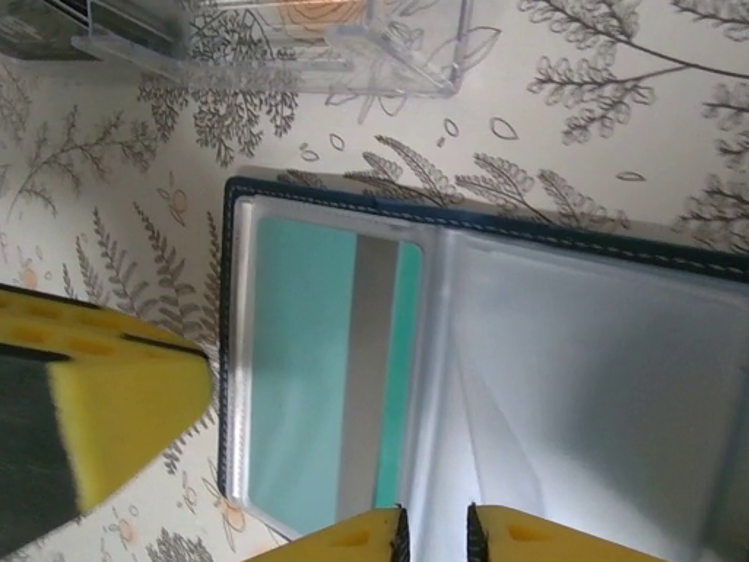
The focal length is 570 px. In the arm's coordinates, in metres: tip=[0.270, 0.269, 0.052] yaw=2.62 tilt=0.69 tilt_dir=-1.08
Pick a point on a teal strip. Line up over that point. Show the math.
Teal strip: pixel (409, 253)
Spot straight below the gripper: (522, 473)
Gap right in the image ≈ -0.027 m
Gap up in the image ≈ 0.045 m
Image right, in the arm's axes = (cos(yaw), sin(yaw)) = (cos(2.62), sin(2.62)) = (-0.867, 0.498)
Image up, in the arm's axes = (-sin(yaw), cos(yaw)) = (-0.498, -0.867)
Move = gap right × image right + gap up × image up = -0.027 × (-0.867, 0.498) + 0.045 × (-0.498, -0.867) = (0.001, -0.052) m
New position = tip + move = (0.270, 0.269) + (0.001, -0.052) = (0.271, 0.217) m
Distance to move = √(0.001² + (-0.052)²) = 0.052 m
Lined up already (within 0.02 m)? 0.052 ≥ 0.02, so no
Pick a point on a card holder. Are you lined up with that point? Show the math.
Card holder: pixel (711, 337)
Spot straight below the gripper: (522, 473)
Gap right in the image ≈ 0.035 m
Gap up in the image ≈ 0.029 m
Image right, in the arm's axes = (cos(yaw), sin(yaw)) = (cos(2.62), sin(2.62)) = (-0.867, 0.498)
Image up, in the arm's axes = (-sin(yaw), cos(yaw)) = (-0.498, -0.867)
Move = gap right × image right + gap up × image up = 0.035 × (-0.867, 0.498) + 0.029 × (-0.498, -0.867) = (-0.045, -0.008) m
New position = tip + move = (0.270, 0.269) + (-0.045, -0.008) = (0.225, 0.261) m
Distance to move = √((-0.045)² + (-0.008)²) = 0.046 m
Lined up (within 0.02 m)? 0.046 ≥ 0.02, so no
